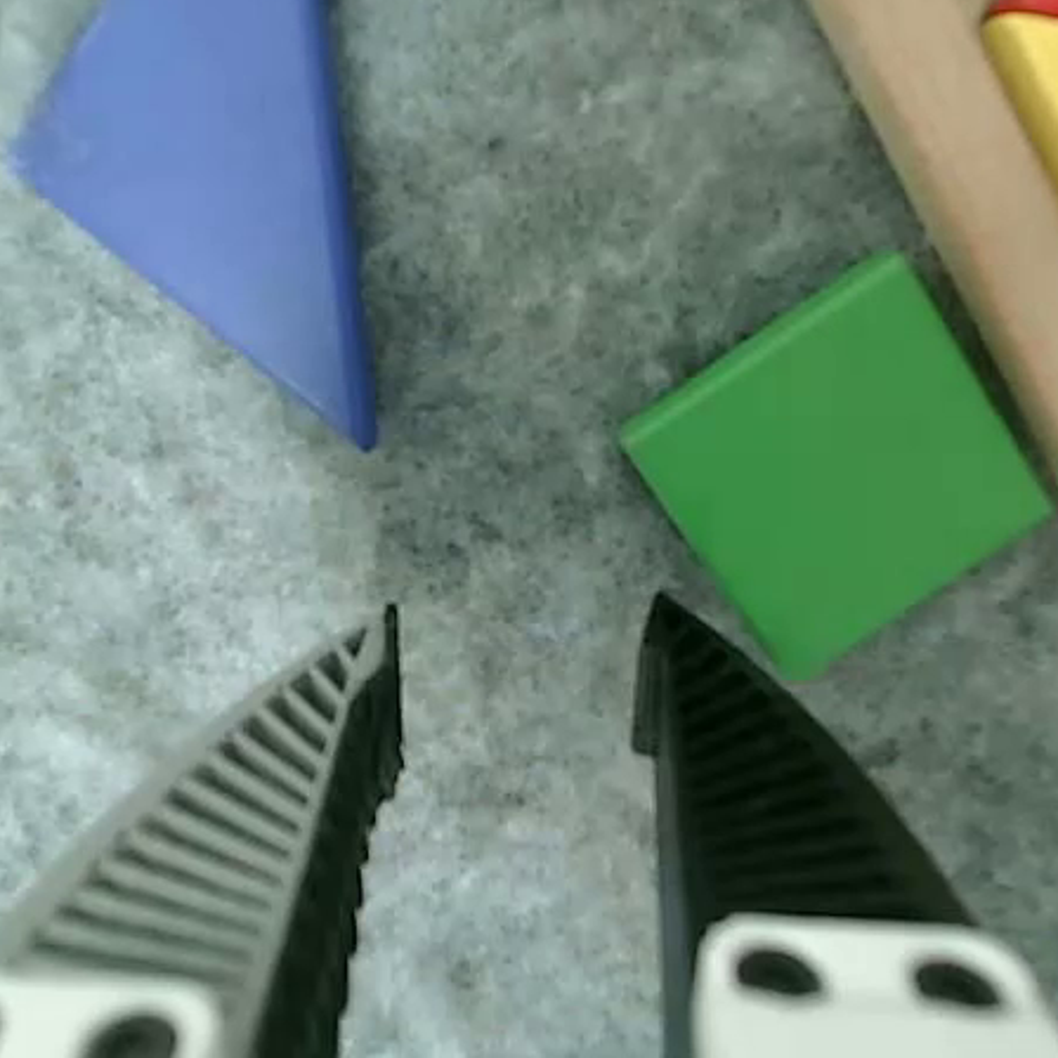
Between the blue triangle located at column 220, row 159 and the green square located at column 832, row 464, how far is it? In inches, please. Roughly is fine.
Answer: 3
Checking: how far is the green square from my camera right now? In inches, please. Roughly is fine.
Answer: 5
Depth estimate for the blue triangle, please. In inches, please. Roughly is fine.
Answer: 4
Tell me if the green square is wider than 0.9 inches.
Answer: Yes
